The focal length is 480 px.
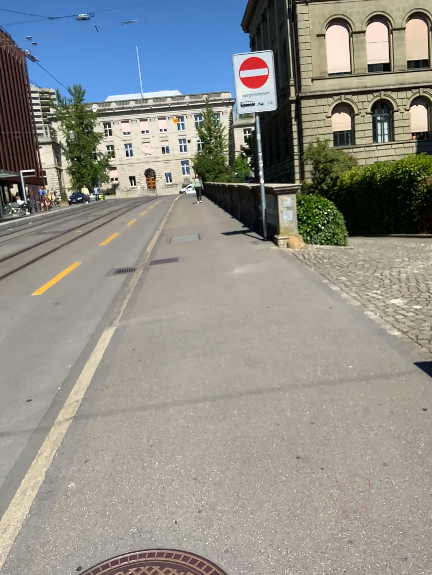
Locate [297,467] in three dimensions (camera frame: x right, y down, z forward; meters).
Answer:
(0.37, 0.85, 2.26)

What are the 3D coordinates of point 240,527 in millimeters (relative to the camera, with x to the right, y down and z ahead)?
(95, 967, 1924)

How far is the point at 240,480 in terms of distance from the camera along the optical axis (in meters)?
2.21

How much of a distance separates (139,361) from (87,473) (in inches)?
56.5

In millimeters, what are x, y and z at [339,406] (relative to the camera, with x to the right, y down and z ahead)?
(707, 696, 2773)

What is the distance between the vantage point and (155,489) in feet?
7.30

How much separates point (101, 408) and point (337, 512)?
1.68 metres

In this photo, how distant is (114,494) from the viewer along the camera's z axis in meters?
2.23

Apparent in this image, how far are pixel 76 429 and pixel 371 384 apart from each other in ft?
6.01

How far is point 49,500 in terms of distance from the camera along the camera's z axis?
2250mm

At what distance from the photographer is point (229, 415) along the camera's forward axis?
2.81 metres

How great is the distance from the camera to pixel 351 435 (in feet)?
8.06

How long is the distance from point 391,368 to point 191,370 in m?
1.39

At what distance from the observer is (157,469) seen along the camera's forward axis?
2375 millimetres

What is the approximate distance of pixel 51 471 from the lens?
2.49 m

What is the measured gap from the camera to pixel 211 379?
3328mm
